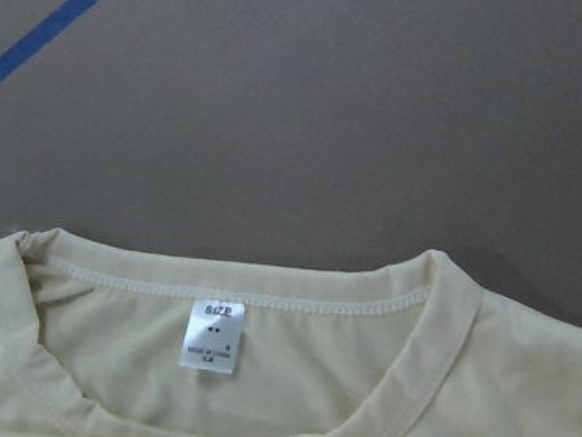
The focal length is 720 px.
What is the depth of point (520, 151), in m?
0.274
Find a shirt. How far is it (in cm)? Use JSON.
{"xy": [39, 370], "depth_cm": 28.8}
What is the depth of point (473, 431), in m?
0.251
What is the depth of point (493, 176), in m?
0.274
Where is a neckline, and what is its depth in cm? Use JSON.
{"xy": [429, 278], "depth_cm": 26.5}
